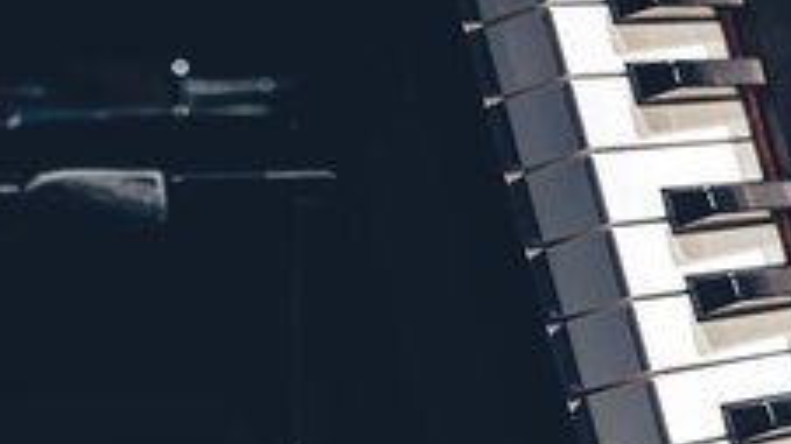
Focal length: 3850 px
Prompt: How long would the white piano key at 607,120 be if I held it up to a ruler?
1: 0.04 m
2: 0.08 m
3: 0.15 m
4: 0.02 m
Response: 3: 0.15 m

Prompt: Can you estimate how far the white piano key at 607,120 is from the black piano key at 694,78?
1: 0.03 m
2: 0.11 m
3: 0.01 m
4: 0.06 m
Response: 4: 0.06 m

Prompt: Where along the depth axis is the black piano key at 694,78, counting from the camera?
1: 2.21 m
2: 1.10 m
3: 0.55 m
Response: 1: 2.21 m

